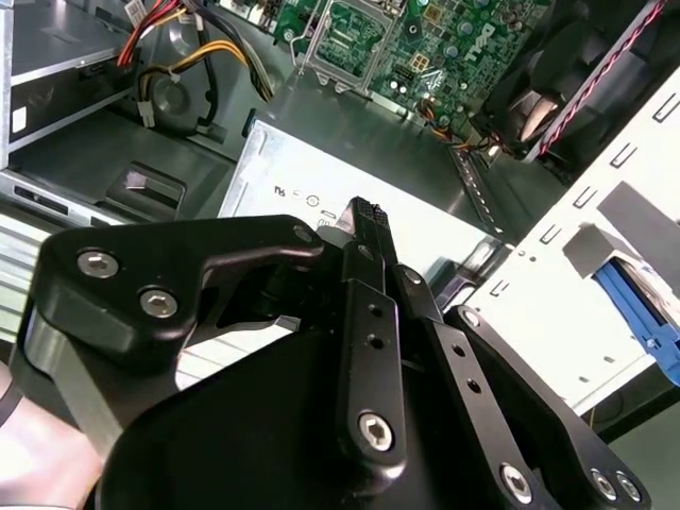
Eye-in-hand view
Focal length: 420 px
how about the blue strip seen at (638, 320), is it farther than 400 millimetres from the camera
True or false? false
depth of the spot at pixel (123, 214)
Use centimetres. 22.1
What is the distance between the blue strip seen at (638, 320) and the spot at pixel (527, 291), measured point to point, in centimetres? 12.7
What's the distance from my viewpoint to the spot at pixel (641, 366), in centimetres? 48.1
